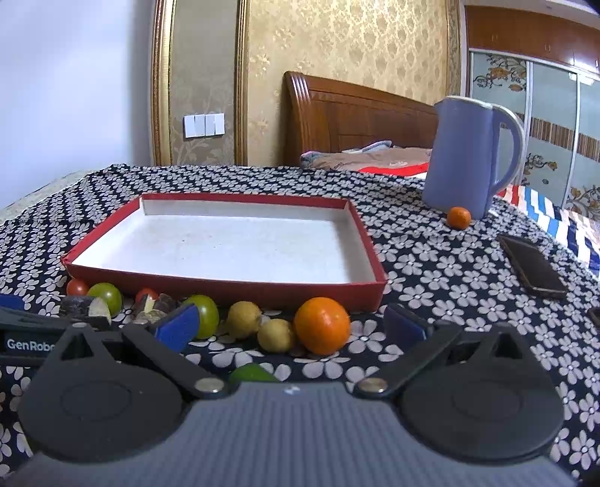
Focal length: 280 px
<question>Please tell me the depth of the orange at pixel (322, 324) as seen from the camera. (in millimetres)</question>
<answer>around 186mm</answer>
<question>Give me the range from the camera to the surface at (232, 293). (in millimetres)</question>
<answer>around 223mm</answer>
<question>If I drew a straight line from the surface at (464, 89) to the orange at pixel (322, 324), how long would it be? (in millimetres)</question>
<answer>around 3521mm</answer>
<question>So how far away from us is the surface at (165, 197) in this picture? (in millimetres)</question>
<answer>around 388mm</answer>
